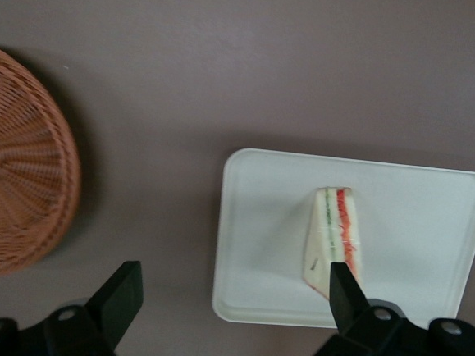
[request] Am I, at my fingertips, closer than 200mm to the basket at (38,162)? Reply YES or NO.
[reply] NO
